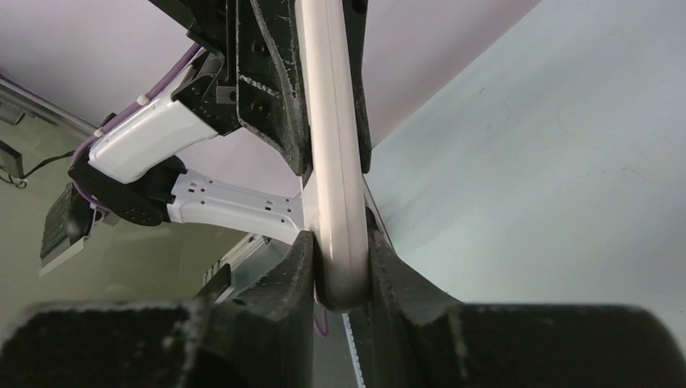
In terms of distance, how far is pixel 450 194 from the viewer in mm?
553

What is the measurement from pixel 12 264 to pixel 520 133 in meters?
1.042

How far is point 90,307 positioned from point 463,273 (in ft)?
1.591

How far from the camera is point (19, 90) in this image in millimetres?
607

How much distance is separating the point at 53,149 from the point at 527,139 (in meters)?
0.859

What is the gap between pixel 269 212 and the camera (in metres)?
0.481

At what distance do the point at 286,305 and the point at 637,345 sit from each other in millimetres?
55

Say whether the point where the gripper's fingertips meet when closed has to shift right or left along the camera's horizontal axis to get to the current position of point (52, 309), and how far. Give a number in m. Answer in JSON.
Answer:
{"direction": "left", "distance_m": 0.028}

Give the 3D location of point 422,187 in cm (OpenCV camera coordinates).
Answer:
(13.3, -1.5, 60.2)

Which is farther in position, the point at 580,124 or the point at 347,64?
the point at 580,124

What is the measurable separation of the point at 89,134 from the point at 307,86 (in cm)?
73.6

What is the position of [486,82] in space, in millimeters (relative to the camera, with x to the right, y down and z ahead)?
(252, -203, 619)

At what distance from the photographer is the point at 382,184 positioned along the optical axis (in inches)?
26.68

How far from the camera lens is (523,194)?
1.531 ft

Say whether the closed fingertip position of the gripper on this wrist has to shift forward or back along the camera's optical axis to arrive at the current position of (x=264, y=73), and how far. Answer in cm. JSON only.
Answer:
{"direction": "forward", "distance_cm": 2.4}

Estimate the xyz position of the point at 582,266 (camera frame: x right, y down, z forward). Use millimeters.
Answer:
(260, 78, 379)

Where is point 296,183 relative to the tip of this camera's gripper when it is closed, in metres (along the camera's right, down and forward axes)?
(-0.122, -0.048, 0.715)

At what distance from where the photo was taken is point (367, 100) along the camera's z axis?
75.6 cm

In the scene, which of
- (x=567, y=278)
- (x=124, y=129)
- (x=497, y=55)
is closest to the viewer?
(x=124, y=129)

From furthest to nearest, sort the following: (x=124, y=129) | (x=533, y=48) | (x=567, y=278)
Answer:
(x=533, y=48) → (x=567, y=278) → (x=124, y=129)

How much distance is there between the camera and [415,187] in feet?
2.015

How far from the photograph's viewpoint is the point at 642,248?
350mm

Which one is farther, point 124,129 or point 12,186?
point 12,186

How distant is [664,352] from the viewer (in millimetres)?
31

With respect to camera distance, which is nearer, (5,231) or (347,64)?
(347,64)

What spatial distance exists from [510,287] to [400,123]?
0.482 m

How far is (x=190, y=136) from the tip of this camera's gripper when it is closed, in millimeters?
258
